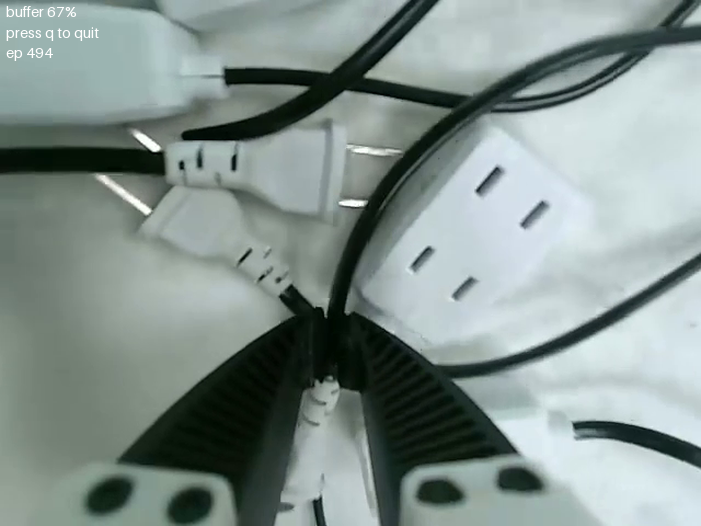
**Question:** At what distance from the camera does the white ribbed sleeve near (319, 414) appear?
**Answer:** approx. 5.2 in

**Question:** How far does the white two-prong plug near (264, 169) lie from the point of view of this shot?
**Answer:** approx. 4.6 in

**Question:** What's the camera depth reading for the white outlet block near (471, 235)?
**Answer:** approx. 4.6 in

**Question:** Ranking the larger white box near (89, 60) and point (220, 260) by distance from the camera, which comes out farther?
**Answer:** point (220, 260)

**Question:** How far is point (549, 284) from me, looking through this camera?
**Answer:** approx. 5.3 in

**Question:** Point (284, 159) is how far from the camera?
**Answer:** approx. 4.6 in

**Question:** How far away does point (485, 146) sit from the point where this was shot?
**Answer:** approx. 4.3 in

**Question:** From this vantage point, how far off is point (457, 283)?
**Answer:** approx. 4.8 in

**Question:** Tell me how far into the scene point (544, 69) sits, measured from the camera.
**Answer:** approx. 4.3 in

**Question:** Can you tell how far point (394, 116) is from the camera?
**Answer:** approx. 4.7 in

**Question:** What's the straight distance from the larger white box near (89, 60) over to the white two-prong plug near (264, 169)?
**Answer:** approx. 1.6 in

